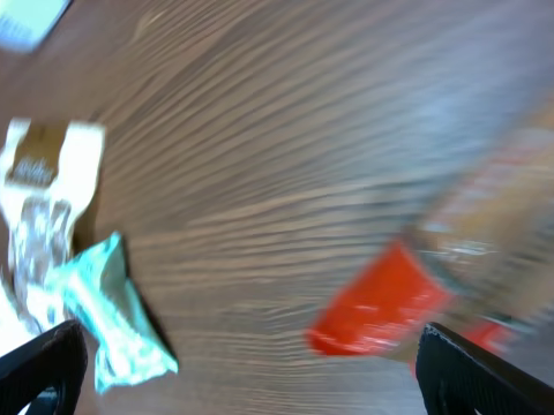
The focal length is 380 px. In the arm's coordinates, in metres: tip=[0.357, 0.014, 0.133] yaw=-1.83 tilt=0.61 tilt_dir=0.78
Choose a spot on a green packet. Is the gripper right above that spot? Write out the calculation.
Green packet: at (89, 280)
Spot straight below the gripper: (377, 237)
Offset right in the image ≈ -0.219 m
Offset up in the image ≈ -0.057 m
Image right, in the arm's axes = (cos(yaw), sin(yaw)) = (cos(-1.83), sin(-1.83)) = (-0.256, -0.967)
Image up, in the arm's axes = (-sin(yaw), cos(yaw)) = (0.967, -0.256)
Move = offset right * image right + offset up * image up = -0.219 * (-0.256, -0.967) + (-0.057) * (0.967, -0.256) = (0.001, 0.226) m
Target = tip + move = (0.357, 0.014) + (0.001, 0.226) = (0.358, 0.240) m
Length of the move = sqrt(0.001^2 + 0.226^2) = 0.226 m
Lined up (within 0.02 m)? 0.226 >= 0.02, so no
